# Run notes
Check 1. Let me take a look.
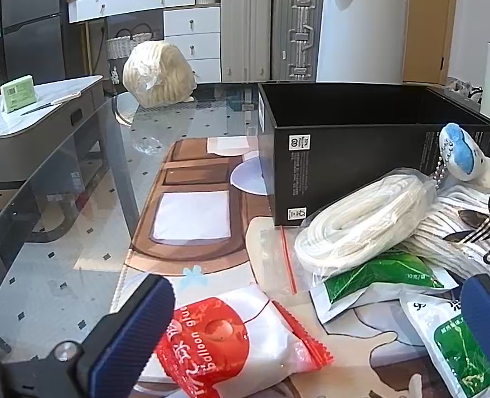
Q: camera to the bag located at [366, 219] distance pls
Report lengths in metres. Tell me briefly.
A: Somewhere near 0.172 m.
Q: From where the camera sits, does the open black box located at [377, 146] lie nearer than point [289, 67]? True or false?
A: true
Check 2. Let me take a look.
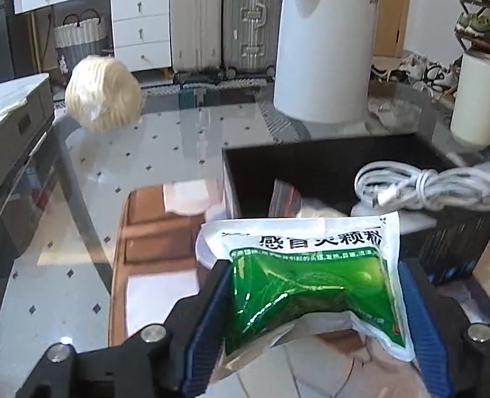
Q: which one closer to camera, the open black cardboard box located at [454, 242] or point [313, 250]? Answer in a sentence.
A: It's point [313, 250].
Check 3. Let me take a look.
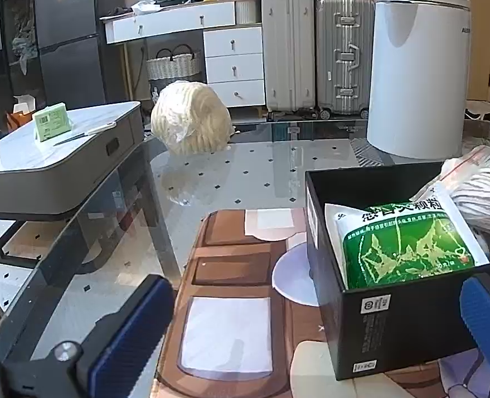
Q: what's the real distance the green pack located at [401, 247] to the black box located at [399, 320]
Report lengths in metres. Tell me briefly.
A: Somewhere around 0.040 m.
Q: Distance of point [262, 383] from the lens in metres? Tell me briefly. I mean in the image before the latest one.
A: Approximately 0.183 m.
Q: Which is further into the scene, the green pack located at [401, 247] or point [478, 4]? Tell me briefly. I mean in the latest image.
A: Looks like point [478, 4].
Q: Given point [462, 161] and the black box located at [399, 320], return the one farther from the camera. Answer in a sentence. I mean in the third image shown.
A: Point [462, 161] is the farther one.
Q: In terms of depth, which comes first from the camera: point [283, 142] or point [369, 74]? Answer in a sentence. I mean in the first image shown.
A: The closer one is point [283, 142].
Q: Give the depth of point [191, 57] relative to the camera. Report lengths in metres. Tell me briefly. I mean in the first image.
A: Maybe 1.912 m.
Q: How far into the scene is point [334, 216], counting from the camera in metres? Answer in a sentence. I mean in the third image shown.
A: It's about 0.198 m away.
